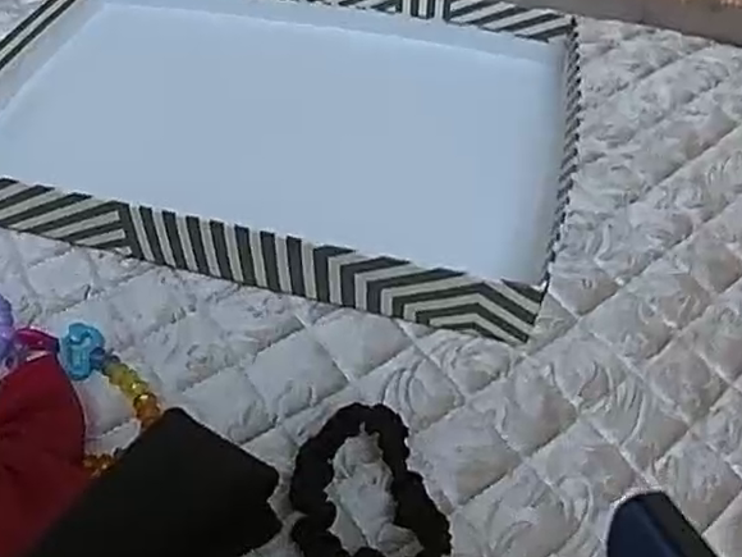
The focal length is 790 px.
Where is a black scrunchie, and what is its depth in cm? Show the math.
Pixel: (416, 512)
Endpoints: (291, 537), (421, 479)
Size in pixels = √((421 − 291)² + (537 − 479)²) = 142 px
True size ≈ 4.9 cm
Distance from the camera = focal length × true size / size in pixels = 790 × 4.9 / 142 = 27.3 cm
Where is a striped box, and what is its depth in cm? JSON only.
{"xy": [502, 310], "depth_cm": 30.2}
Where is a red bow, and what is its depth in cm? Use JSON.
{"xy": [18, 455], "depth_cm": 26.9}
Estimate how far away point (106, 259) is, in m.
0.367
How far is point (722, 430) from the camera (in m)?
0.276
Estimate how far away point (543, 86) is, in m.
0.437
